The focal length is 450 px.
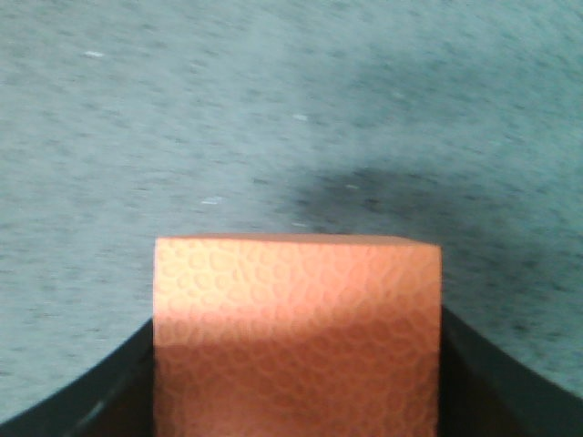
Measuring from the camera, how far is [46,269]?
22.2cm

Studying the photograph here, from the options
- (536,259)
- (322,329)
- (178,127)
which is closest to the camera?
(322,329)

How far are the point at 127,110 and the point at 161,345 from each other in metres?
0.164

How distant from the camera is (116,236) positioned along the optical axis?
0.220m

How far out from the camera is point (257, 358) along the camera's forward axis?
3.45 inches

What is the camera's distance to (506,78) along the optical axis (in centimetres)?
20.6

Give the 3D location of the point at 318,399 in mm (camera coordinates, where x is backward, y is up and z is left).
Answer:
(-87, -37, -6)

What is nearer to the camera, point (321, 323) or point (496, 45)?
point (321, 323)

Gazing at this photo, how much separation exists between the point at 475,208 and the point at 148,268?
0.507ft

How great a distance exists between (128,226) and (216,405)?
0.150 meters

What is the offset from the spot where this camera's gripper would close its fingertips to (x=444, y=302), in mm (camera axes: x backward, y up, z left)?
(-83, -10, -66)

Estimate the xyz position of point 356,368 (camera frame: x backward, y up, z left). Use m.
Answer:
(-0.087, -0.031, -0.013)

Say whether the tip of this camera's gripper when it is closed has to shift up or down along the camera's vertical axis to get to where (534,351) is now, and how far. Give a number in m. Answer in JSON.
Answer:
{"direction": "down", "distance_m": 0.030}

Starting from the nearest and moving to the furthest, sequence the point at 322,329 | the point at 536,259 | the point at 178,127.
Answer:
the point at 322,329
the point at 536,259
the point at 178,127

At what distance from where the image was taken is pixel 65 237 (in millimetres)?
223

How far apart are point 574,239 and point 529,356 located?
2.12 inches

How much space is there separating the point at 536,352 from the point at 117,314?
189mm

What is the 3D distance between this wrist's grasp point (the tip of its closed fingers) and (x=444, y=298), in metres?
0.107

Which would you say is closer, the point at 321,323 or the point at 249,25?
the point at 321,323

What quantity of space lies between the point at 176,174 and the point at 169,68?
0.053 metres

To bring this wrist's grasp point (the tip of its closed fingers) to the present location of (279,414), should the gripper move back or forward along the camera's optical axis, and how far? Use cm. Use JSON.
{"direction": "back", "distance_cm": 3.0}

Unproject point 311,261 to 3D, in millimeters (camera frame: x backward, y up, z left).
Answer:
(-90, -11, -5)

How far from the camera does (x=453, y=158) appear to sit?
0.205 meters

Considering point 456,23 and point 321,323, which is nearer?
point 321,323

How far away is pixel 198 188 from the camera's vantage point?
21.8cm

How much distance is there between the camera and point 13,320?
0.728 ft

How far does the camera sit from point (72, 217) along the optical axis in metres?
0.224
